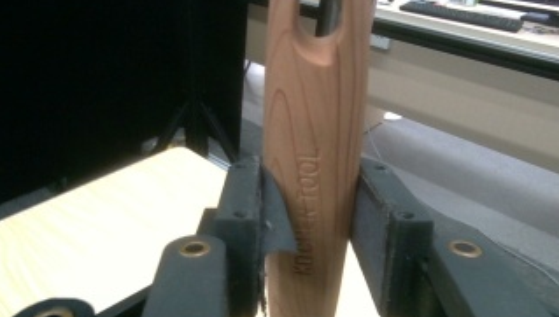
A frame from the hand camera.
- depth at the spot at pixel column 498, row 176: 1.99 metres.
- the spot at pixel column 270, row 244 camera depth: 0.08 metres.
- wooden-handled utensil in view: Yes.
